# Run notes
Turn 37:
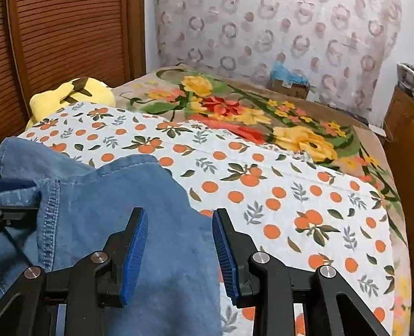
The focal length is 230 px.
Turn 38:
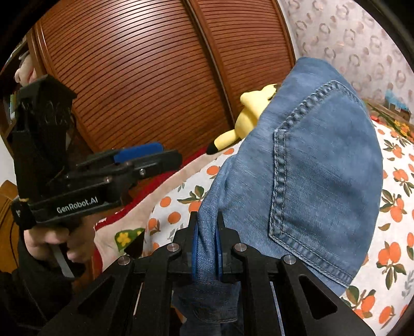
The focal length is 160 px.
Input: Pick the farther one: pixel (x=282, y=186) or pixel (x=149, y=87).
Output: Pixel (x=149, y=87), by depth.
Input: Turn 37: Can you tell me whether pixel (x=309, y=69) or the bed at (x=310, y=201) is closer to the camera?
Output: I'd say the bed at (x=310, y=201).
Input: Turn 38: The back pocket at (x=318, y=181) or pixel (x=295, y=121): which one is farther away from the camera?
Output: Pixel (x=295, y=121) is more distant.
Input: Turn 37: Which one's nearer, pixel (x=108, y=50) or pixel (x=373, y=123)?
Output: Pretty sure it's pixel (x=108, y=50).
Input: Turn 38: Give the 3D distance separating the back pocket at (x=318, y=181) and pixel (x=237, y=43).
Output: The distance is about 0.833 metres.
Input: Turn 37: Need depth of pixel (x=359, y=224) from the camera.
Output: Its depth is about 0.278 metres.
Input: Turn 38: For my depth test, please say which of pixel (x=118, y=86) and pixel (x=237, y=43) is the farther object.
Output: Pixel (x=237, y=43) is deeper.
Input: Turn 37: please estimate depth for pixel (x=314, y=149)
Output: Depth: 0.881 metres.
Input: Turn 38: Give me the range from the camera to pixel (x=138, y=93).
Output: 0.557 metres from the camera.
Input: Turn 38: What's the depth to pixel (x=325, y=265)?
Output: 0.094 metres, roughly.
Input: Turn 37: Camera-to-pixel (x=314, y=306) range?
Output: Depth: 0.069 metres.
